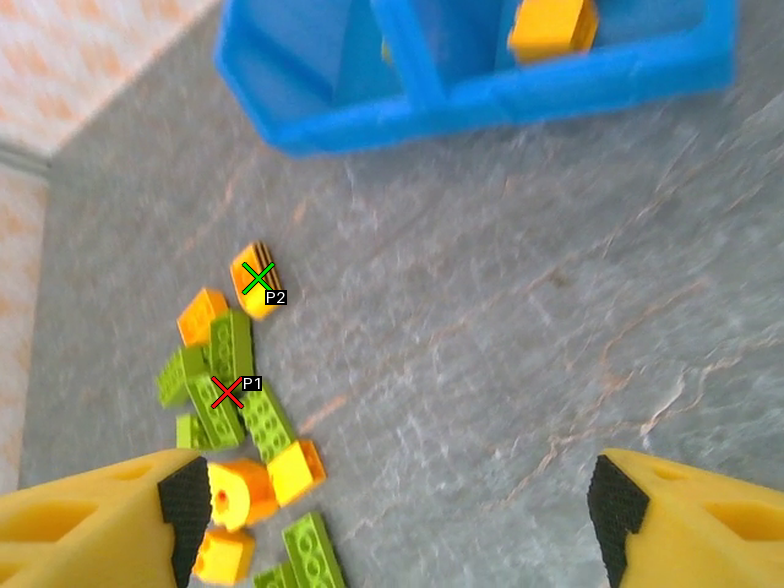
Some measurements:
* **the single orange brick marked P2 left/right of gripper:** Left
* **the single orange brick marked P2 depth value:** 40.0 cm
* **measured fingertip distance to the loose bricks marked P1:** 34.6 cm
